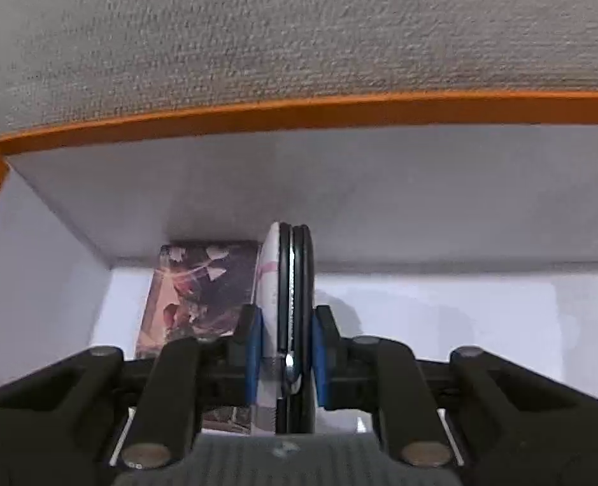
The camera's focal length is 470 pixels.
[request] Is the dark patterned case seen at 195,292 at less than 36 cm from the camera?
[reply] yes
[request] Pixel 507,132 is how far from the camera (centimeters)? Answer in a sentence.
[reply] From where the picture was taken, pixel 507,132 is about 14.0 cm away.
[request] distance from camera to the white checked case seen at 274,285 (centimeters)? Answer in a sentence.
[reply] In this image, the depth of the white checked case seen at 274,285 is roughly 13.7 cm.
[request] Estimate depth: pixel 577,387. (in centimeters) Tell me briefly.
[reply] In camera coordinates, pixel 577,387 has a depth of 18.1 cm.
